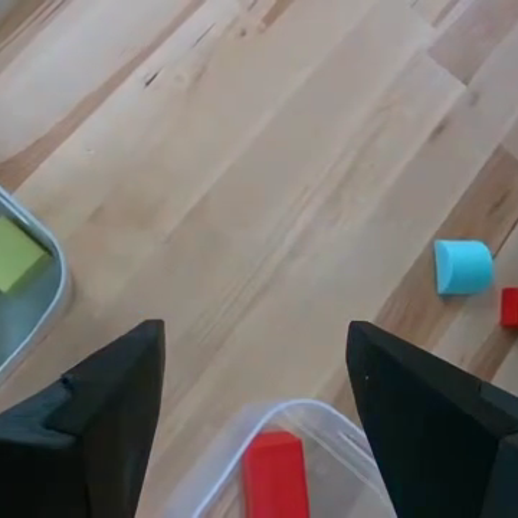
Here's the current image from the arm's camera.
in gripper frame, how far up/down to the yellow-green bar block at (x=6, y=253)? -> Down: 2.3 centimeters
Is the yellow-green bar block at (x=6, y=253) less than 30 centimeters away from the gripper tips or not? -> Yes
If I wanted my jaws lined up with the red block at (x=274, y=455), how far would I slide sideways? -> Right: 1.8 centimeters
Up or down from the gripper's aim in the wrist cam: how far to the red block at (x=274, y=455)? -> Down: 12.7 centimeters
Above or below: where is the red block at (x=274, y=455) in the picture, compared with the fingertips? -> Below
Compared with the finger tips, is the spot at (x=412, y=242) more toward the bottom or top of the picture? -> Top
